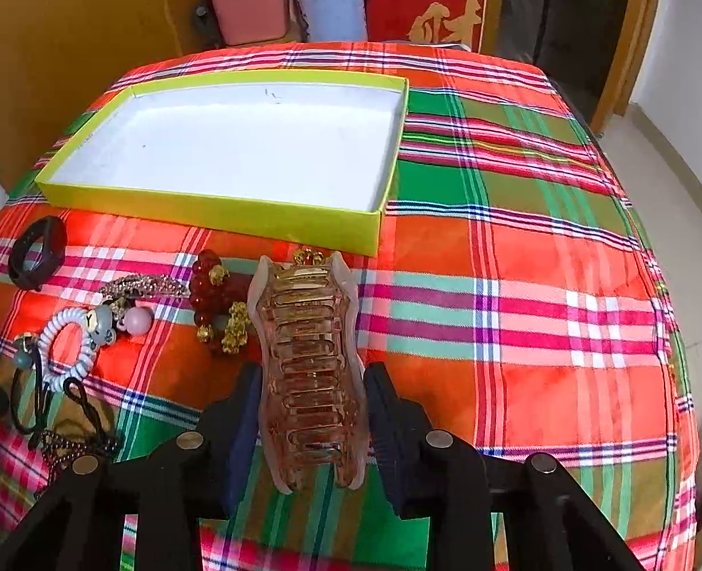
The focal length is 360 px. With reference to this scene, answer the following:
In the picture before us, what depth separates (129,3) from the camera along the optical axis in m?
0.448

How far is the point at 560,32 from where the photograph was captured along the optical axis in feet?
3.899

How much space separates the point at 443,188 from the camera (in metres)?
0.216

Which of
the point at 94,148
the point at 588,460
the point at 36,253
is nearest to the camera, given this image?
the point at 588,460

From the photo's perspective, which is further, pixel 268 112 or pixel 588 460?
pixel 268 112

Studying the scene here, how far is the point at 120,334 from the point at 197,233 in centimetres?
7.6

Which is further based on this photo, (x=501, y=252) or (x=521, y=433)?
(x=501, y=252)

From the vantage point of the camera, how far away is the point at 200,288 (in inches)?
6.12

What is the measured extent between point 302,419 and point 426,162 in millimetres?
190

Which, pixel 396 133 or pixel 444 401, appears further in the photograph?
pixel 396 133

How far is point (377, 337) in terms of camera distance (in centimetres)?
16.4

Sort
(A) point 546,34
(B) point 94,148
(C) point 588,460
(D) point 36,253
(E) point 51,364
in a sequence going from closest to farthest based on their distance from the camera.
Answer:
1. (C) point 588,460
2. (E) point 51,364
3. (D) point 36,253
4. (B) point 94,148
5. (A) point 546,34

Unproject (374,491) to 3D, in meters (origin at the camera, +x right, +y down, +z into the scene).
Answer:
(0.011, 0.083, 0.127)

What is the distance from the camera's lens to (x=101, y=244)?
0.198 metres

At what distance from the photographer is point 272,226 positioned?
0.183 meters

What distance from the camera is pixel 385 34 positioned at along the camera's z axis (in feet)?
2.982

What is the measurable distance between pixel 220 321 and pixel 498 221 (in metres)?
0.168

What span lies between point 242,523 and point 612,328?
211 millimetres

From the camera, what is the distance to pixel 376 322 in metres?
0.168

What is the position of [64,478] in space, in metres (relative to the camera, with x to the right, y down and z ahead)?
(-0.060, 0.043, 0.049)

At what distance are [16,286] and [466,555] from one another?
1.006 ft

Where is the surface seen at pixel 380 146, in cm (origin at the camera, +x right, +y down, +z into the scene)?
(2.2, -9.8, 23.8)

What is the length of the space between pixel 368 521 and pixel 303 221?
141 millimetres
